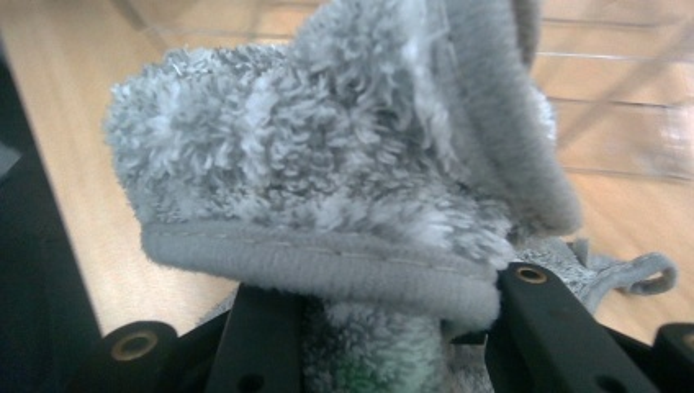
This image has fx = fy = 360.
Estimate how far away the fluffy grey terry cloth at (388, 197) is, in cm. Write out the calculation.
Real span ≈ 8.3 cm
Edges: (142, 246), (556, 164)
Span in pixels = √((556 − 142)² + (246 − 164)²) = 422 px
Distance = focal length × real span / span in pixels = 360 × 8.3 / 422 = 7.1 cm
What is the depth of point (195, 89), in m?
0.07
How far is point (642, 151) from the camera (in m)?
0.18
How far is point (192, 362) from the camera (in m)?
0.06
